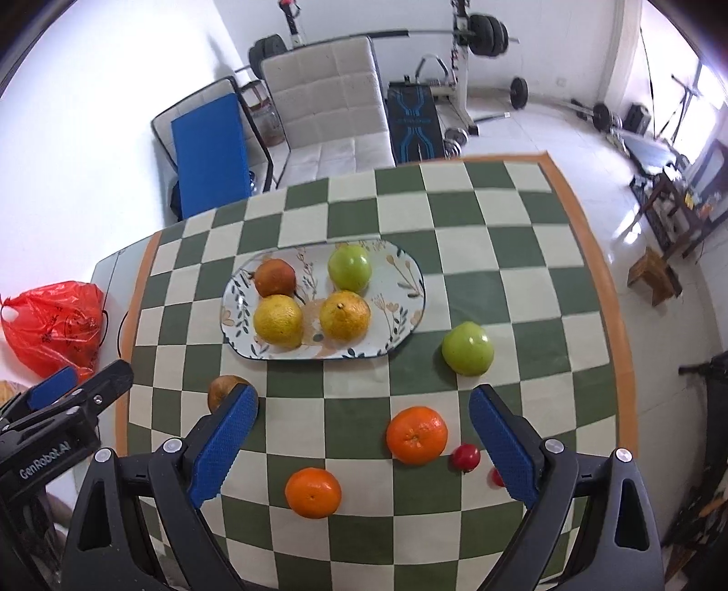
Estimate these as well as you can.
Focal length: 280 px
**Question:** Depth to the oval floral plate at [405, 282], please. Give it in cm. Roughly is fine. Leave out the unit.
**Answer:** 34

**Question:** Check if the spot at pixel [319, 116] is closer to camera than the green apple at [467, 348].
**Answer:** no

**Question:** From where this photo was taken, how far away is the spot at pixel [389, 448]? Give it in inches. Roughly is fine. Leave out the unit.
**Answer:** 10

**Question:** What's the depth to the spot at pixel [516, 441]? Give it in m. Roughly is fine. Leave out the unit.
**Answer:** 0.07

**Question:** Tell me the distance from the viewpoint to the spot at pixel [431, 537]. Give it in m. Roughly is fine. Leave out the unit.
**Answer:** 0.24

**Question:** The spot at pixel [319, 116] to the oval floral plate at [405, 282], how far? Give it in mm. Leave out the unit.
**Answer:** 873

